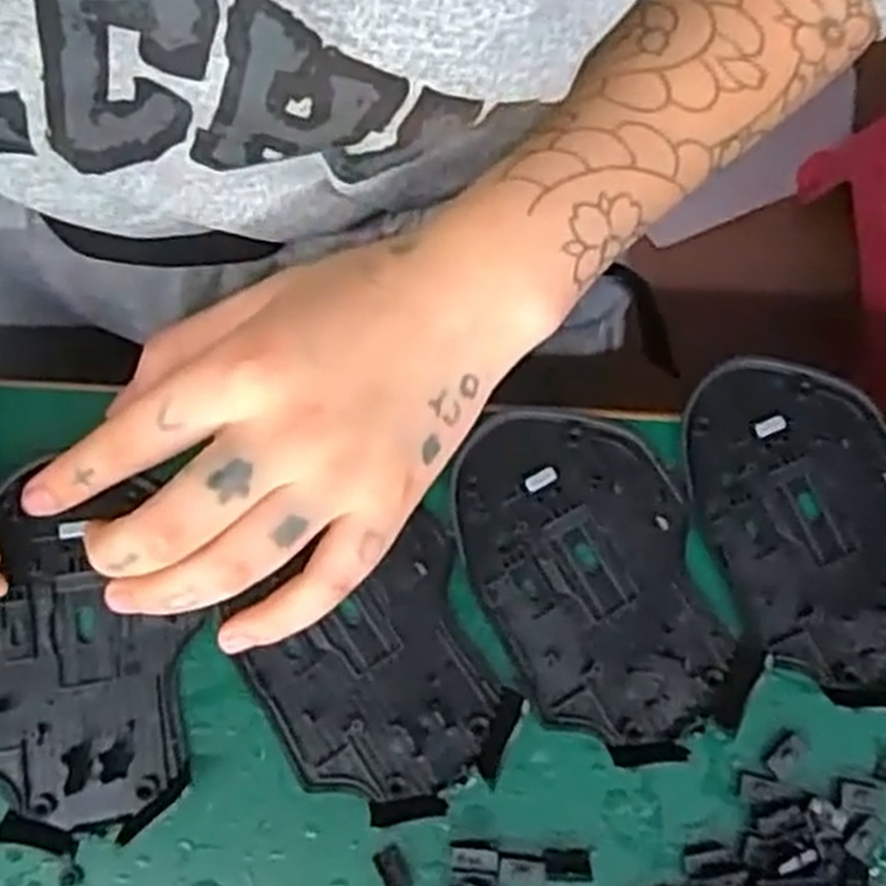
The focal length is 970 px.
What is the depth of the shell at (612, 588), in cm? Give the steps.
Opposite edges: (529, 411), (659, 761)
Physical size ≈ 11.9 cm
Size in the image = sqrt((659 - 529)^2 + (761 - 411)^2) = 373 px
Distance from the camera = focal length * physical size / size in the image = 970 * 11.9 / 373 = 30.9 cm
